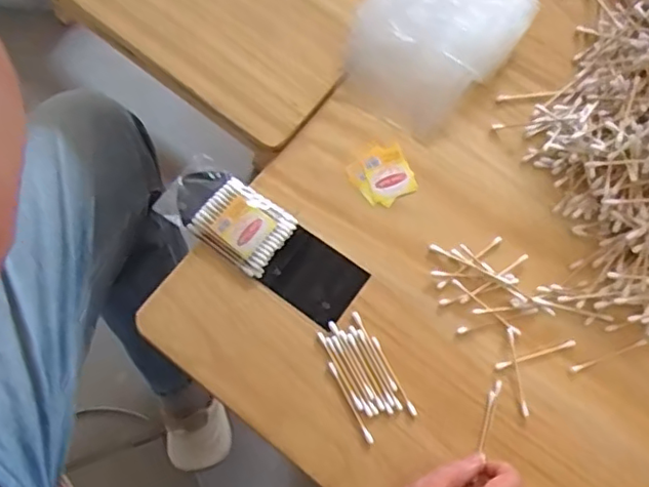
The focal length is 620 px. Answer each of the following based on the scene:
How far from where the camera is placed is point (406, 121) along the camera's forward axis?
559 mm

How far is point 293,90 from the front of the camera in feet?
1.836

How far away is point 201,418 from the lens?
819 millimetres

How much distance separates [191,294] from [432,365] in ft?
0.681

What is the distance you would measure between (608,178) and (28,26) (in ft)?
3.125

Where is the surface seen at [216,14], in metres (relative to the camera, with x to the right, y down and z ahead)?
(-0.100, -0.212, 0.572)

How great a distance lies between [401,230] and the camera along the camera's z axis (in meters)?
0.537

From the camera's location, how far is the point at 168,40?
0.555 metres

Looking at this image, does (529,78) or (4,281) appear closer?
(4,281)

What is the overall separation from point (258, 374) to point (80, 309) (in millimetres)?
198

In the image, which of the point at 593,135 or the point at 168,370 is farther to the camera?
the point at 168,370

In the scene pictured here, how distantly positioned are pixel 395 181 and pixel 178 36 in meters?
0.238

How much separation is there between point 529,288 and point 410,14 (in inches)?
10.47

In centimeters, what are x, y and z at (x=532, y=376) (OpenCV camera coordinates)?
(17.0, 10.9, 50.7)

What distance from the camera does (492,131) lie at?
21.95 inches

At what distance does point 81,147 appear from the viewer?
56.1 cm

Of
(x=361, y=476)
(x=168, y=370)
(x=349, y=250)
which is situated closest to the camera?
(x=361, y=476)

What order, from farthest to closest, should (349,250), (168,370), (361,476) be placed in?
(168,370), (349,250), (361,476)

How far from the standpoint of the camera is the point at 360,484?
478mm

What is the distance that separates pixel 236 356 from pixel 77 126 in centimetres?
26.7

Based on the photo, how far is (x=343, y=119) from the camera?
560mm

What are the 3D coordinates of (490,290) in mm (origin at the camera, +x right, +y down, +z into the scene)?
(139, 40, 521)

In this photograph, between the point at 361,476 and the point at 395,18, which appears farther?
the point at 395,18
